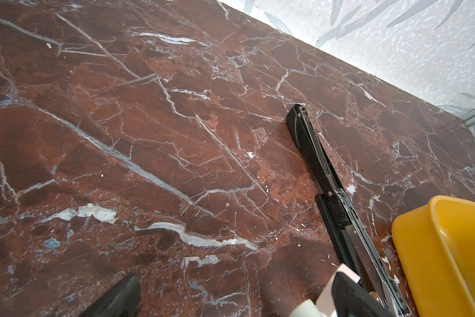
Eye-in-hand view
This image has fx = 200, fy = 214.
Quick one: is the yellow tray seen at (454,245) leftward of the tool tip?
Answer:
no
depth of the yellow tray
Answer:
320 millimetres
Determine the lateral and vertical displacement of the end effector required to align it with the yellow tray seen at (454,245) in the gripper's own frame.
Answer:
right by 365 millimetres; down by 156 millimetres
